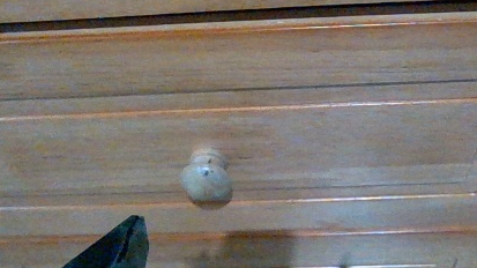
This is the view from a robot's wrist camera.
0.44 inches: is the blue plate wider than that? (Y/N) can't see any blue plate
Does the photo show a knob? (Y/N) Y
Point to any drawer, then give the depth in inches. 358,134, 8.9 inches
